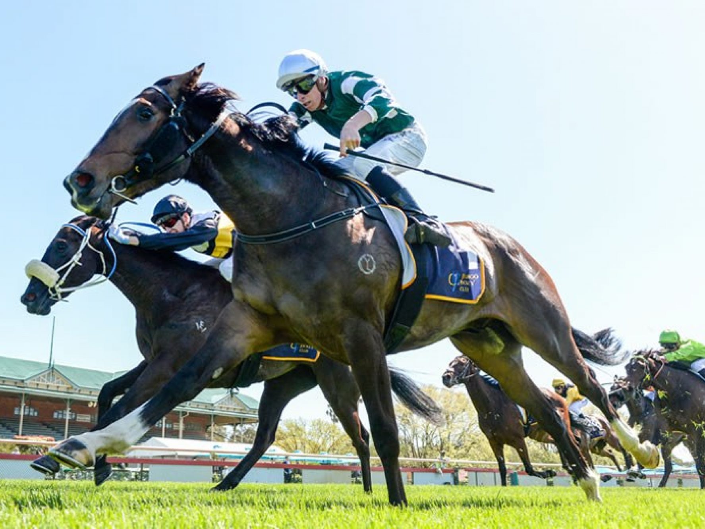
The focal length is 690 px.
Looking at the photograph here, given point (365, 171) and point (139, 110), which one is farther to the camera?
point (365, 171)

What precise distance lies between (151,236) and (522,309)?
160 inches

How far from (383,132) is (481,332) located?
2.04 metres

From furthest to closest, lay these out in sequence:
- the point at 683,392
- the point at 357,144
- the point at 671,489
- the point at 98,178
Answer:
the point at 683,392 > the point at 671,489 > the point at 357,144 > the point at 98,178

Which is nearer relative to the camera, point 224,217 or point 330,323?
point 330,323

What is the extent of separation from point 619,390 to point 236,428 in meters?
40.3

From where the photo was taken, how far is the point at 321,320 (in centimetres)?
452

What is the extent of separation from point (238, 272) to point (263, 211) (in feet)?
1.61

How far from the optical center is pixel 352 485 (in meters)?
12.2

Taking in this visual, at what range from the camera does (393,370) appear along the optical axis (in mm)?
9505

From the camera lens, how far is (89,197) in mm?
4125

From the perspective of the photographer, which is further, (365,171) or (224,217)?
(224,217)

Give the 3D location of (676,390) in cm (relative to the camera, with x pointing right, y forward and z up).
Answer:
(674, 1419, -261)

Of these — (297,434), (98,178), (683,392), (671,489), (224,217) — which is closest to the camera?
(98,178)

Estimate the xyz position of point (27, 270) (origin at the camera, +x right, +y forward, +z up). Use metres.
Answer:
(-3.53, 7.45, -0.06)

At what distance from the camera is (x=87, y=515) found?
9.90 feet

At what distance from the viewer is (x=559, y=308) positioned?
6334 mm

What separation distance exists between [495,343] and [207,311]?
290 cm

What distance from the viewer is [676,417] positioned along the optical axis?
14.1m

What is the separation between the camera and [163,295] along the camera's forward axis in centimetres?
723

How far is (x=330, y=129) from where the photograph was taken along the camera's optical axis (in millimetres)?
5946

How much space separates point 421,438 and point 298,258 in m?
44.0

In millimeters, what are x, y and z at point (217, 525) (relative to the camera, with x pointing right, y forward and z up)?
(-512, 2608, -990)
